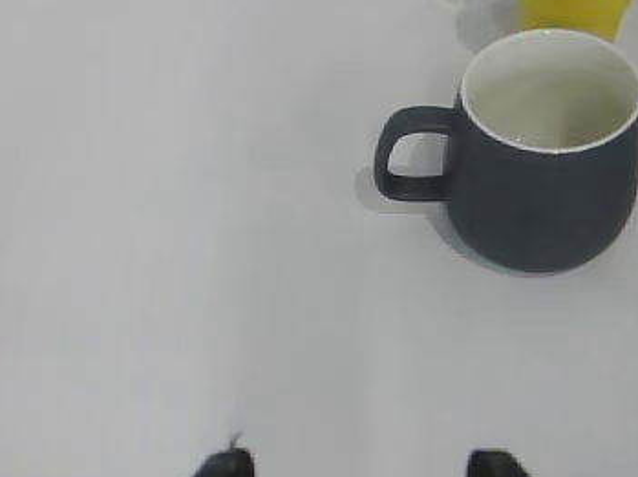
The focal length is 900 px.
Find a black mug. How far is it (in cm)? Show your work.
Location: (536, 187)
Opposite edges: (465, 240), (591, 35)
Span in the image = √((591 − 465)² + (240 − 35)²) = 241 px
True span ≈ 10.7 cm
Distance = focal length × true span ÷ span in the image = 900 × 10.7 ÷ 241 = 40.0 cm
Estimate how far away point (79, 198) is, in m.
0.479
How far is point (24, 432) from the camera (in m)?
0.396
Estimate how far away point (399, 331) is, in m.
0.412
